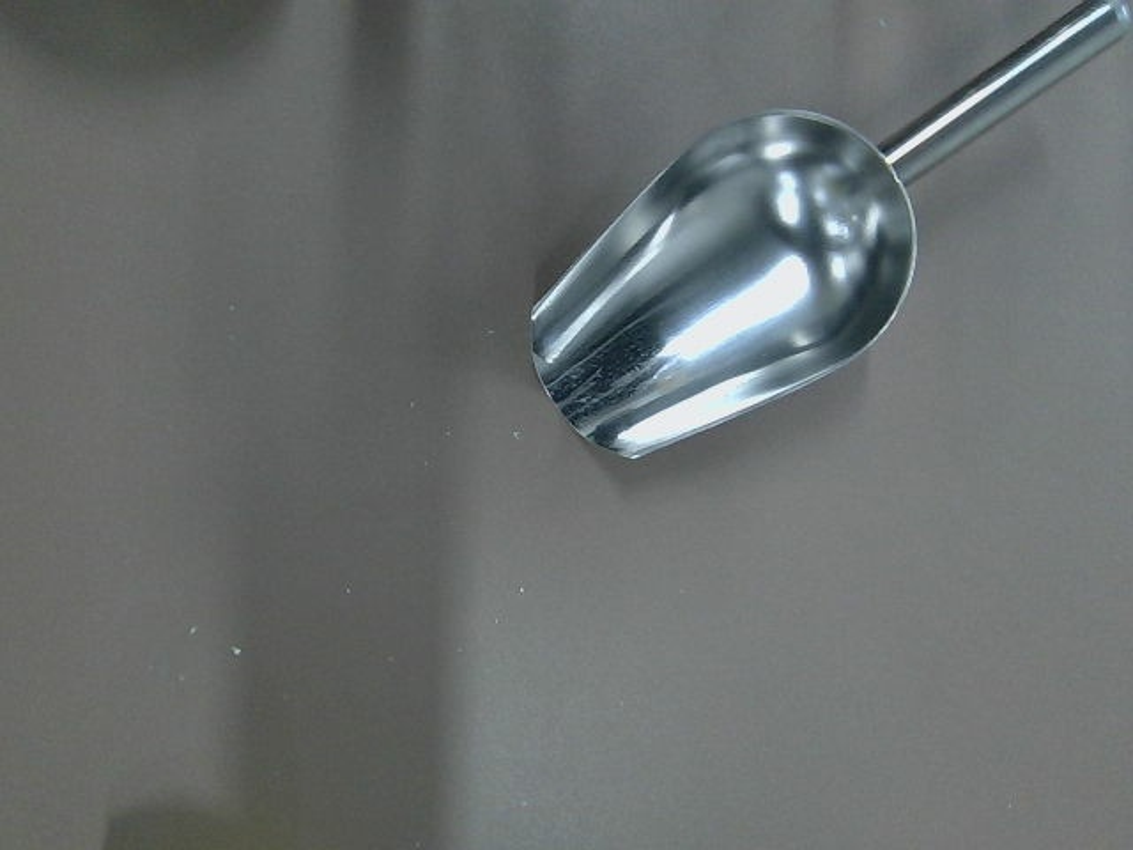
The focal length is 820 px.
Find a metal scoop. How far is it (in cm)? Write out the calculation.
Position in the image: (756, 266)
Edges: (794, 111), (894, 312)
Apparent size = sqrt((894 - 794)**2 + (312 - 111)**2) = 225 px
Physical size ~ 8.1 cm
Depth = focal length * physical size / apparent size = 820 * 8.1 / 225 = 29.5 cm
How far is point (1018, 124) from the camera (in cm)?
33.0
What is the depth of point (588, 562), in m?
0.33
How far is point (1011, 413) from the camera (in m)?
0.33
